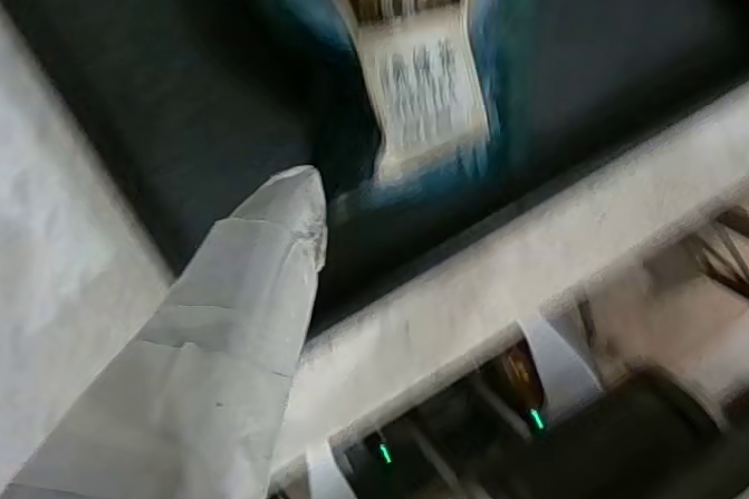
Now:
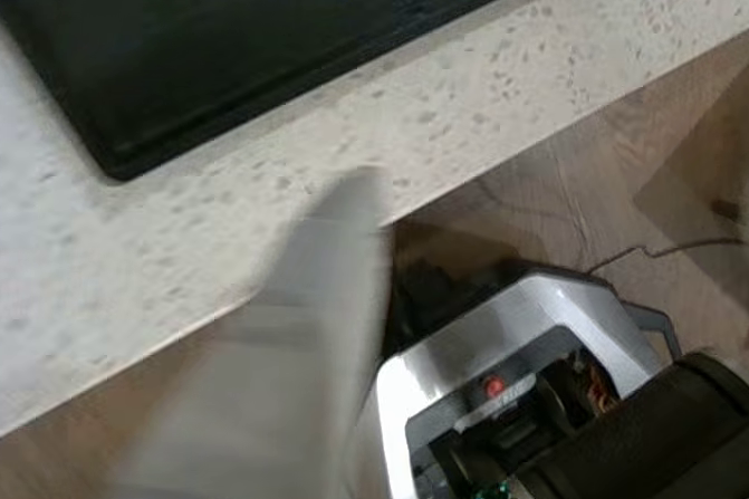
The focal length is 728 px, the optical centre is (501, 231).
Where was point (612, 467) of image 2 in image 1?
[572, 478]
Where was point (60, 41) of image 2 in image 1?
[174, 199]
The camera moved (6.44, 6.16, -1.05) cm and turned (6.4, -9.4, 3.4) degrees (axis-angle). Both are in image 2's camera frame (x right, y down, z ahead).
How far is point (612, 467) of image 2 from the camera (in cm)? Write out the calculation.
Match in image 1: (572, 478)
Lens distortion: small
Without the rotation = (572, 478) rotated by (-6.4, 9.4, -3.4) degrees = (721, 574)
Disparity in x = 721 - 612 = 109 px
Pixels from centre = 721 - 501 = 220 px
Depth = (focal length * move right - pixels from centre * move ahead) / disparity = (728 * 6.44 - 220 * (-1.05)) / 109 = (4688.32 - (-231)) / 109 = 4919.32 / 109 = 45.1 cm
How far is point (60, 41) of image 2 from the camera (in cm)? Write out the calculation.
Match in image 1: (174, 199)
Lens distortion: small
Without the rotation = (174, 199) rotated by (-6.4, 9.4, -3.4) degrees = (309, 295)
Disparity in y = 295 - 41 = 254 px
Pixels from centre = 295 - 231 = 64 px
Depth = (focal length * move down - pixels from centre * move ahead) / disparity = (728 * 6.16 - 64 * (-1.05)) / 254 = (4484.48 - (-67.2)) / 254 = 4551.68 / 254 = 17.9 cm
